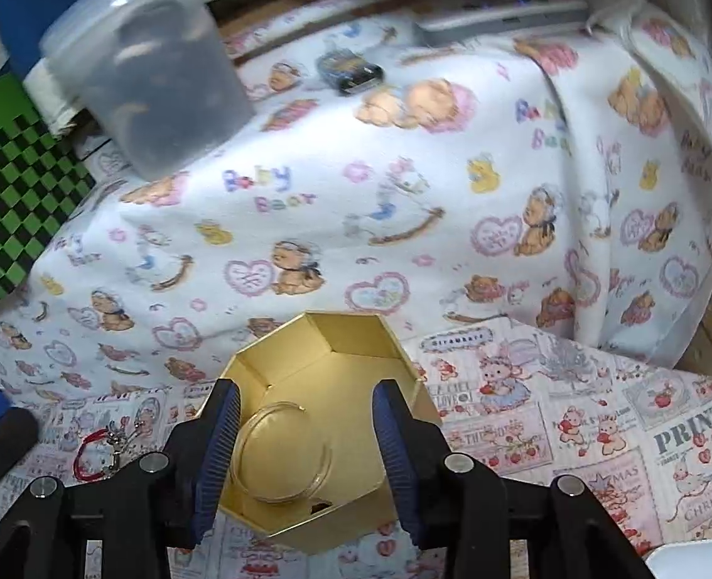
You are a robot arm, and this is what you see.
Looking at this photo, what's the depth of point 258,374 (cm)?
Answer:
Approx. 23.2 cm.
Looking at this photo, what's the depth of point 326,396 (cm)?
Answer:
Approx. 22.0 cm.
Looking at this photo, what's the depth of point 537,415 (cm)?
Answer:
Approx. 17.6 cm.
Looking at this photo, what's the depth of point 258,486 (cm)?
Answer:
Approx. 18.8 cm.
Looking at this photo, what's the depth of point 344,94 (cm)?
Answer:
Approx. 15.7 cm.
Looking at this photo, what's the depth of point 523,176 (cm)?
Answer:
Approx. 16.4 cm.
